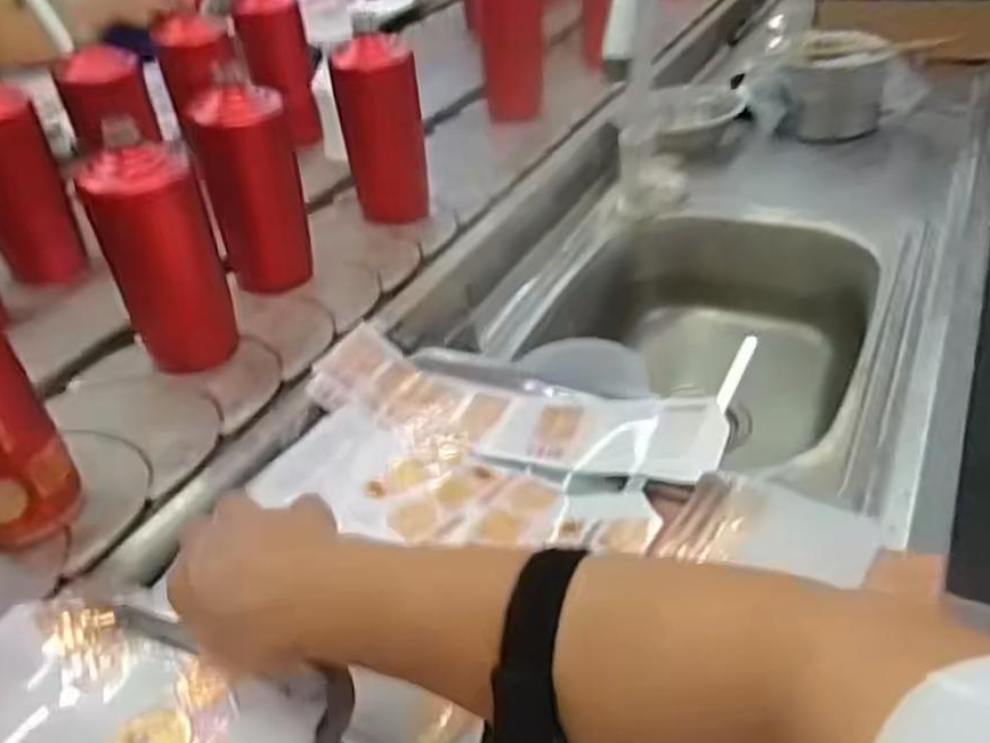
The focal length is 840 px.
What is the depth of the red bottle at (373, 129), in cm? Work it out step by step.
Edges: (367, 32), (396, 226)
Physical span ≈ 20.6 cm
Span in the image = sqrt((396 - 367)^2 + (226 - 32)^2) = 196 px
Depth = focal length * physical span / span in the image = 840 * 20.6 / 196 = 88.3 cm
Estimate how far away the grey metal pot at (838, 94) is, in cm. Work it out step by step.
Edges: (838, 31), (838, 143)
Physical span ≈ 14.5 cm
Span in the image = 143 - 31 = 112 px
Depth = focal length * physical span / span in the image = 840 * 14.5 / 112 = 108.8 cm
